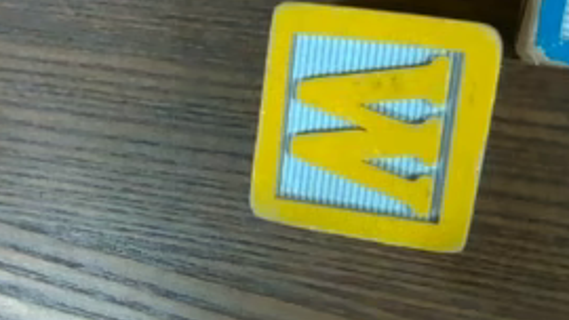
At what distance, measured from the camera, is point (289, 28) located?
0.089 m

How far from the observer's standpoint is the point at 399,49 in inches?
3.40

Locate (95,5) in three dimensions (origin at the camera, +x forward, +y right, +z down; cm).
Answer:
(12.8, -3.5, -2.9)

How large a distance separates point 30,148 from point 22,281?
0.092 ft

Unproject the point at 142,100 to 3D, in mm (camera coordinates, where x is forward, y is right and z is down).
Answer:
(129, -27, -11)

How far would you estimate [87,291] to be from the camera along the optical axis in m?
0.139

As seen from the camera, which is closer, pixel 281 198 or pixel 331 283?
pixel 281 198

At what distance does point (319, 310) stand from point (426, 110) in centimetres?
5.4

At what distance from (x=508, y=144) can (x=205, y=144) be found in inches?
2.12

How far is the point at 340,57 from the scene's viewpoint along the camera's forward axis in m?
0.088

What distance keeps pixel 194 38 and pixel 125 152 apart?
0.026 metres

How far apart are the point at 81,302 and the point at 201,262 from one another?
28 mm

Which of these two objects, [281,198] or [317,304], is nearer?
[281,198]

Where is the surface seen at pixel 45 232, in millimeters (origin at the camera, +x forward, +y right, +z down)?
(140, -48, 15)

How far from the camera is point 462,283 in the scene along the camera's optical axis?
119mm

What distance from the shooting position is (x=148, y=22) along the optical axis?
12.6 cm

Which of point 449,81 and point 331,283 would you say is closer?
point 449,81

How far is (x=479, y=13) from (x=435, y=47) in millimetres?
31

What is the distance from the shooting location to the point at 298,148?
0.091m

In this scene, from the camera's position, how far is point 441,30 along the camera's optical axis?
0.084 metres

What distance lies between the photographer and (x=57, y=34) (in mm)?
132
